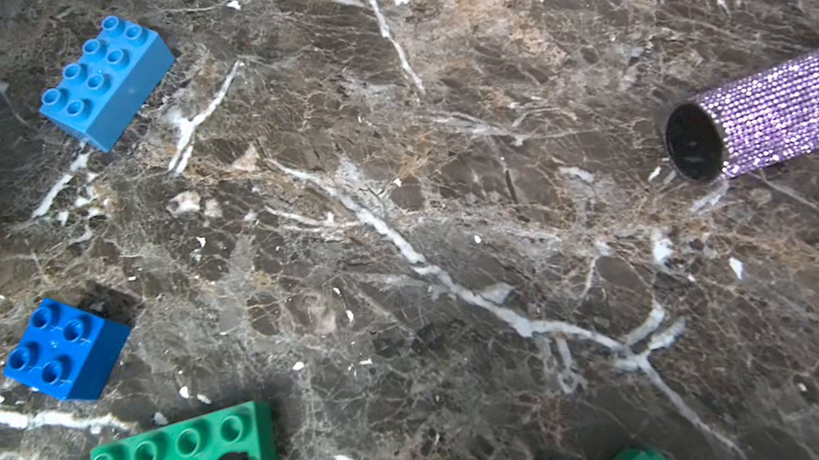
[INFO] the small blue brick at 96,100 span: 6.4 centimetres
[INFO] measured depth of the small blue brick at 96,100: 22.4 centimetres
